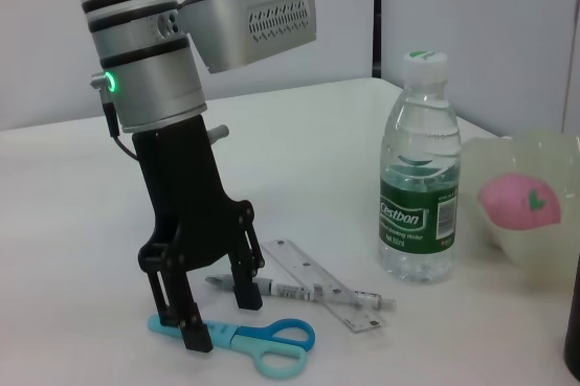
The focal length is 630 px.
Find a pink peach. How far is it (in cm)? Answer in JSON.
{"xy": [520, 201], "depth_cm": 51.7}
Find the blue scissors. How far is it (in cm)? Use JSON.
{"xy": [264, 340], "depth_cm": 43.6}
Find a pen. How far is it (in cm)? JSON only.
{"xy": [291, 291], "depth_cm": 48.7}
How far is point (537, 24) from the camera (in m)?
0.701
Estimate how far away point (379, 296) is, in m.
0.475
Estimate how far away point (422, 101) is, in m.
0.464
